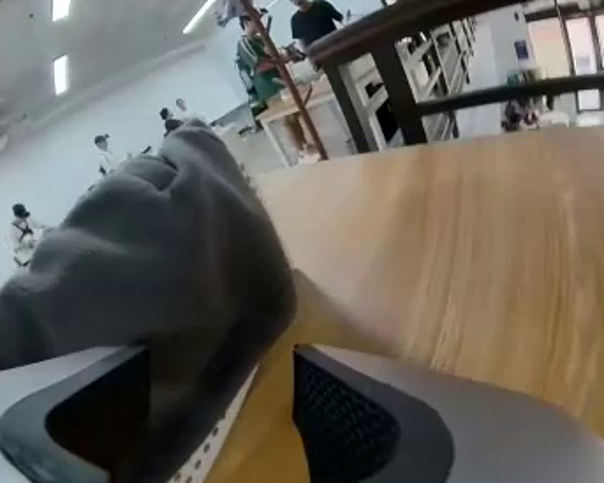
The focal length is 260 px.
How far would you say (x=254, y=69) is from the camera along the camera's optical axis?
7.518ft

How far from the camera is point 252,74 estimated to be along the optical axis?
7.713 feet

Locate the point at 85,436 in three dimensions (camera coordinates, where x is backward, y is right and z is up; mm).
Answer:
(-57, -64, -67)

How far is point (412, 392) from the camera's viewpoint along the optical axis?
0.263 ft

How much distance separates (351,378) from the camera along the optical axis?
9.0 cm

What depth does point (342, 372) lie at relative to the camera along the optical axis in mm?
94

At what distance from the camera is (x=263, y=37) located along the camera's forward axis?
859 millimetres

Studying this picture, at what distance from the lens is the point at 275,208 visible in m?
0.594

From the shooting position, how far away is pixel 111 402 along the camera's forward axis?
0.231ft

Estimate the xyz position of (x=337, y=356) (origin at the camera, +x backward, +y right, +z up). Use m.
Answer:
(-0.105, 0.015, -0.045)
